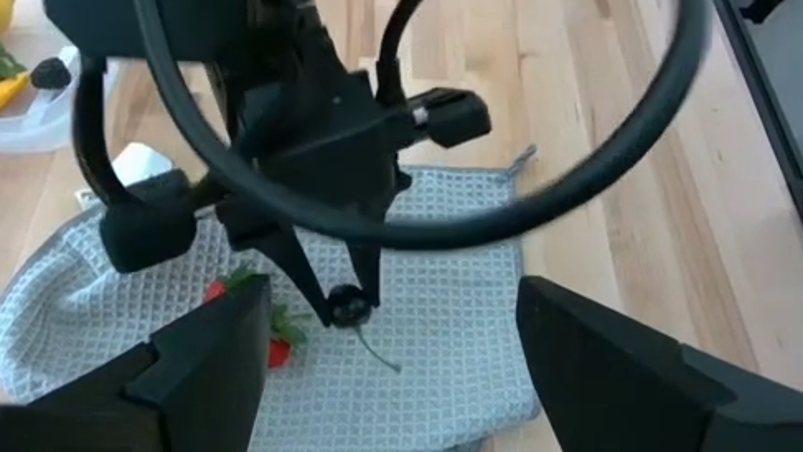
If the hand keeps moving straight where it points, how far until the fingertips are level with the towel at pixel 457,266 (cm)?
21.7

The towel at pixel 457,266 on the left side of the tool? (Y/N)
N

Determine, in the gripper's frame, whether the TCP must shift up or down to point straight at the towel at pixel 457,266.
down

